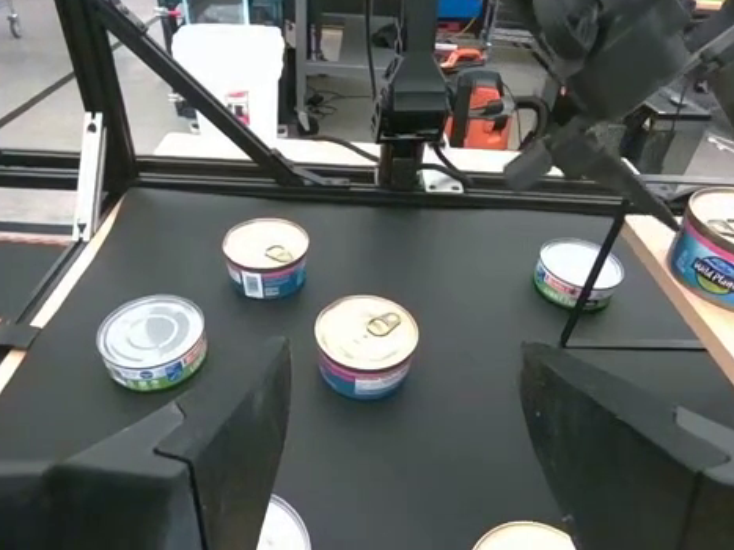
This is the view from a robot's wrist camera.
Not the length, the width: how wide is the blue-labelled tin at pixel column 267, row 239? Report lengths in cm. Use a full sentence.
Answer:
The blue-labelled tin at pixel column 267, row 239 is roughly 7.7 cm across.
